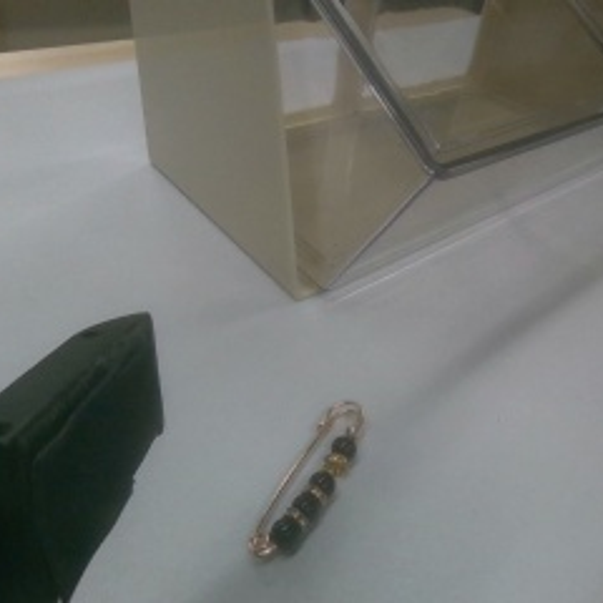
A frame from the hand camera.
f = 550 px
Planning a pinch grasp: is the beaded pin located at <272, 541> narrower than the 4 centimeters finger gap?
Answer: yes
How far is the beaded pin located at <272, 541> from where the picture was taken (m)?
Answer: 0.145 meters
